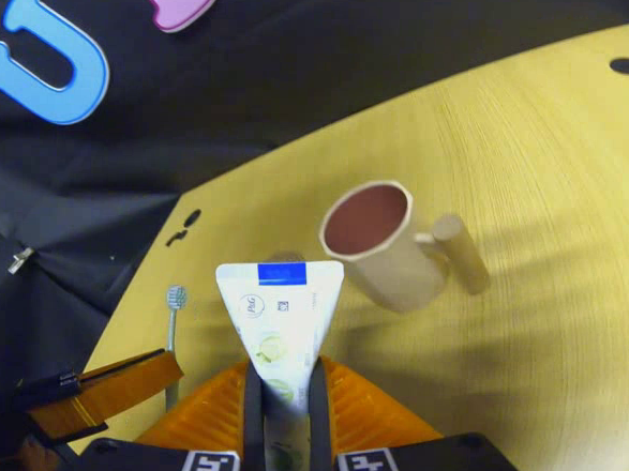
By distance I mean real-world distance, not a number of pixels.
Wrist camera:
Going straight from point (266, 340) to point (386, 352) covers 7 in.
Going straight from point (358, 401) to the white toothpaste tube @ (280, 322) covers 2 in.
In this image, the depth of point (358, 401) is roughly 4 in.
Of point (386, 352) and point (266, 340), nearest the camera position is point (266, 340).
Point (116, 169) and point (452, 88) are 29 in apart.
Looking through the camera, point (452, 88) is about 19 in away.
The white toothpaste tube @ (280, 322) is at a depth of 5 in.
